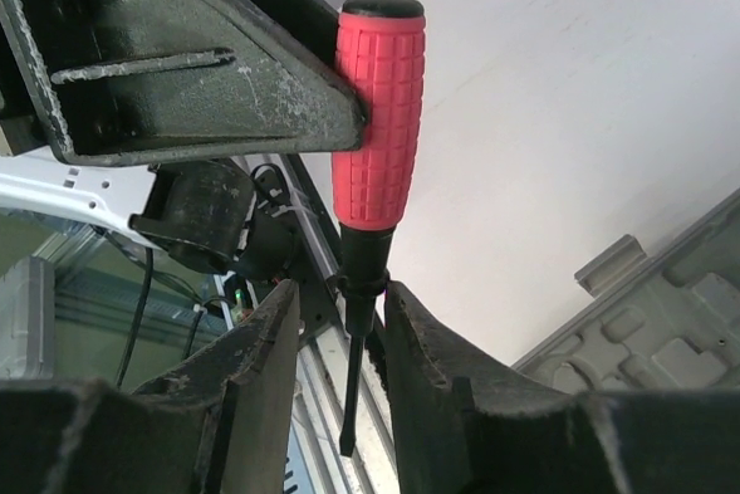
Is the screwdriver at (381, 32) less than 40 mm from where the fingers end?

No.

